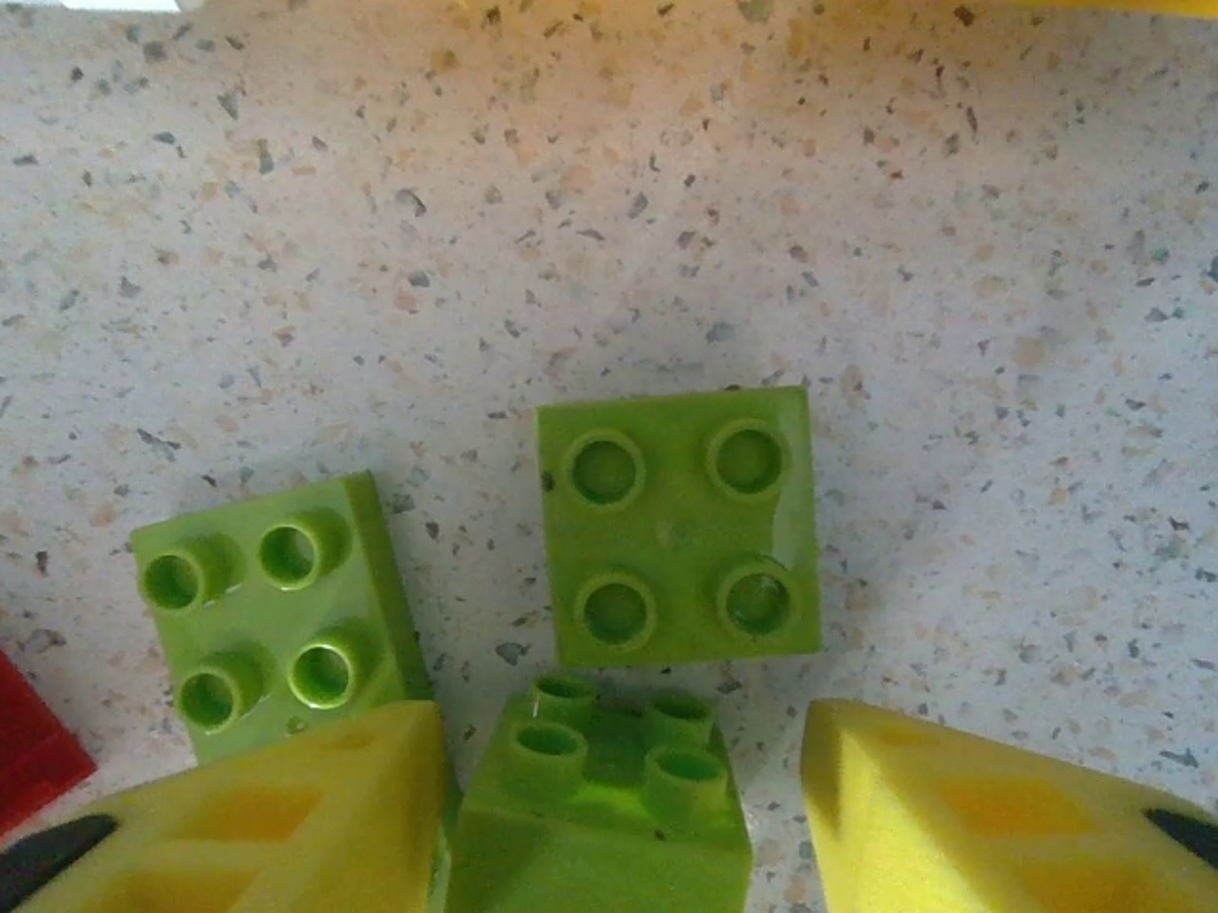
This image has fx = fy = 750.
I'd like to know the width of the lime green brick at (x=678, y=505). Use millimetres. 31 mm
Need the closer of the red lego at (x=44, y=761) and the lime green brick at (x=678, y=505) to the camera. The lime green brick sits closer.
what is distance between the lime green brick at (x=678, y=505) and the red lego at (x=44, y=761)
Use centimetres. About 10.0 cm apart.
